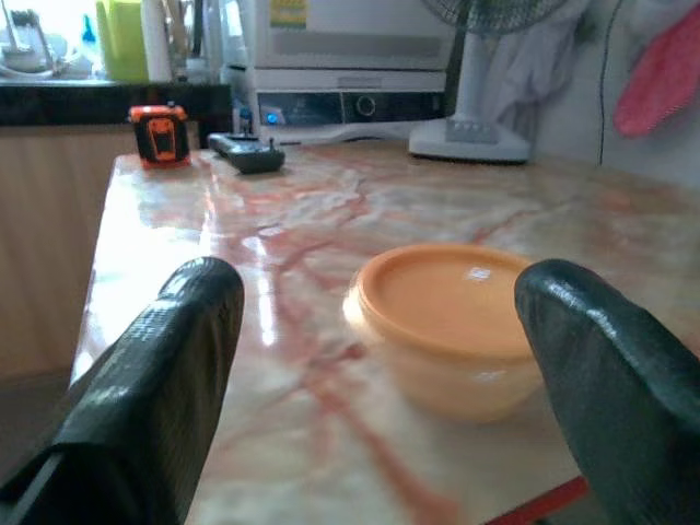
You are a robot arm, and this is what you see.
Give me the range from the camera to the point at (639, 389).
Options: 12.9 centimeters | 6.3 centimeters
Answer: 6.3 centimeters
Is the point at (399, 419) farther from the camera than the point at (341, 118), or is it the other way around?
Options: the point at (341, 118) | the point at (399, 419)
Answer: the point at (341, 118)
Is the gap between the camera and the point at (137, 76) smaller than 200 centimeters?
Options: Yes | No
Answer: Yes
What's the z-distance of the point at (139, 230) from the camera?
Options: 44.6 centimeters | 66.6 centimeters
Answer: 44.6 centimeters
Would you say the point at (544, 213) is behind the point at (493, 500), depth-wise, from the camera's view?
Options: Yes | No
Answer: Yes
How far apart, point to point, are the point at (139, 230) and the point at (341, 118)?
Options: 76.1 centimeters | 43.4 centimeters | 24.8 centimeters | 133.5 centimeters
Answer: 76.1 centimeters
